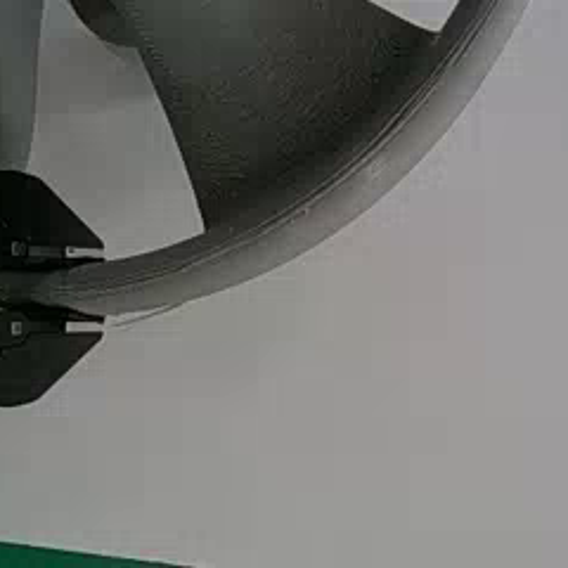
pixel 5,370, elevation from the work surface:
16.3 centimetres
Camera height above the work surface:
27.6 centimetres
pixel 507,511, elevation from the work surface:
0.0 centimetres
